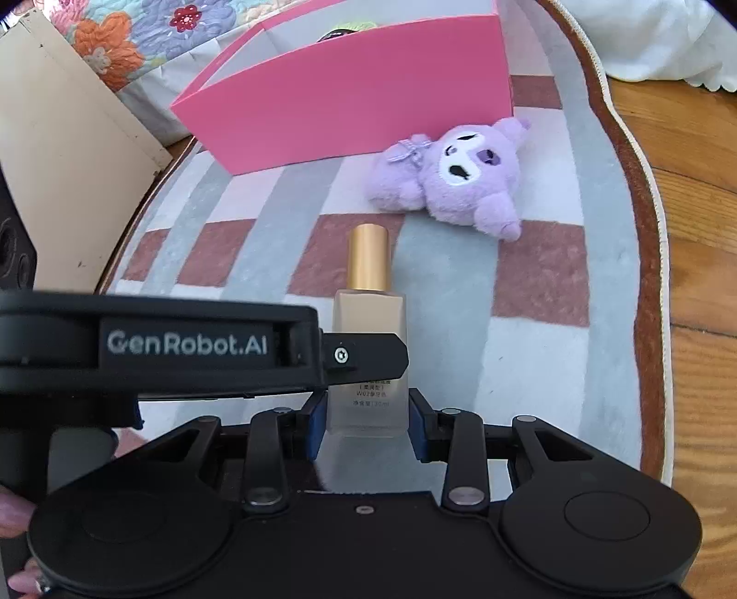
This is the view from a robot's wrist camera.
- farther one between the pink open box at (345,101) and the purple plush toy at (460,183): the pink open box
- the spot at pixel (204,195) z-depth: 32.2 centimetres
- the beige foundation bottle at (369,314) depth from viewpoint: 13.6 centimetres
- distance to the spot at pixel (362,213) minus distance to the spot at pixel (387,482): 7.7 centimetres
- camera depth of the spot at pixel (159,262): 30.1 centimetres
